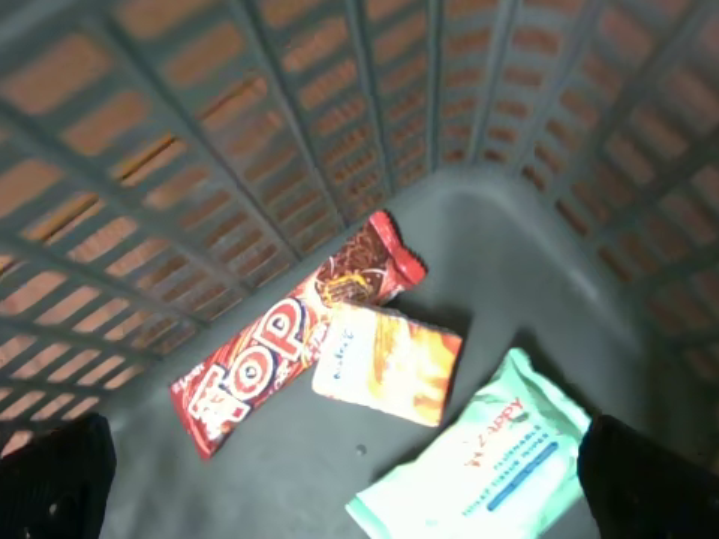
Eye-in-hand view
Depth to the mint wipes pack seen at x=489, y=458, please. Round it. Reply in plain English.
It's roughly 25 centimeters from the lens.
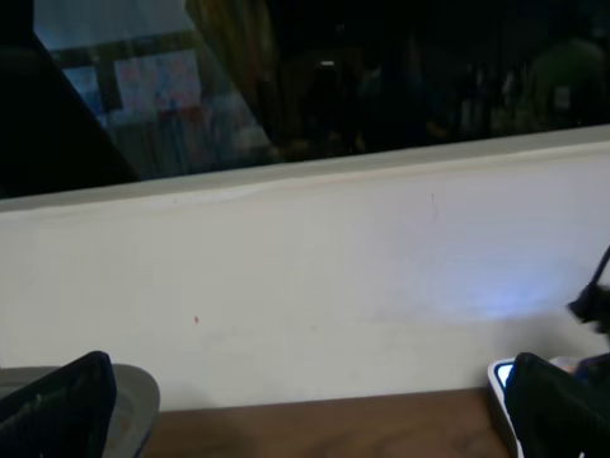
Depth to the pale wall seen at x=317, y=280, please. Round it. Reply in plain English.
It's roughly 58 centimeters from the lens.
